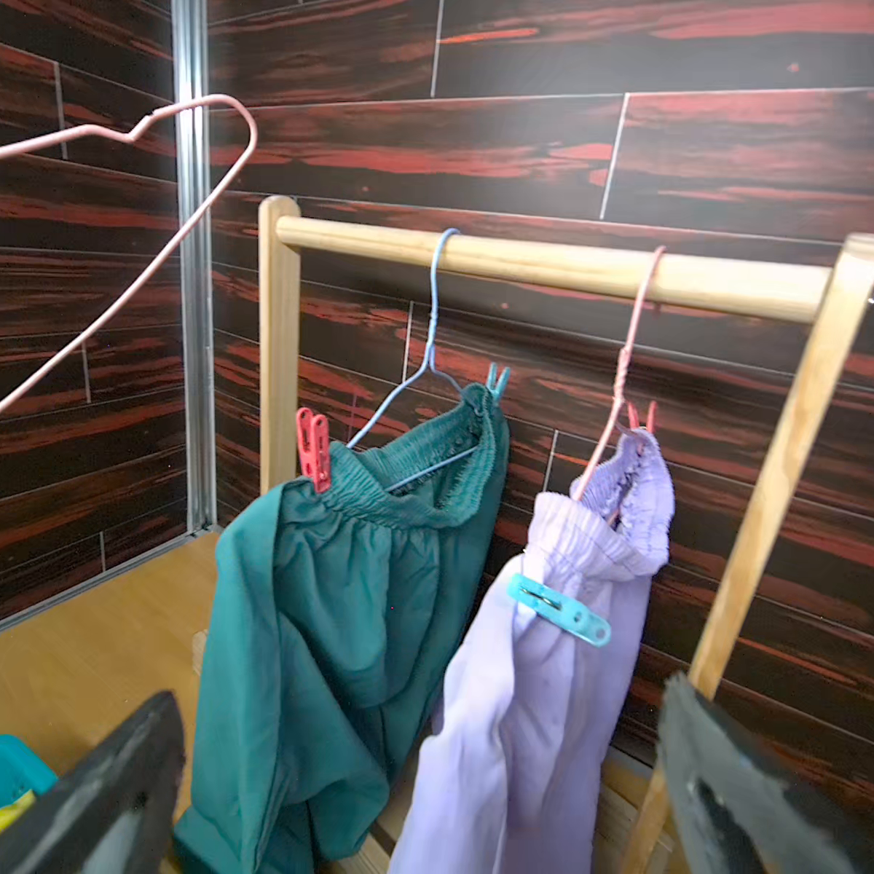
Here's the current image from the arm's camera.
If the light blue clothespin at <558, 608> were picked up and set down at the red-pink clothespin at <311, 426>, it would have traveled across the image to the left.
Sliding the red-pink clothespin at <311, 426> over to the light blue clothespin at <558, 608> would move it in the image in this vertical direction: down.
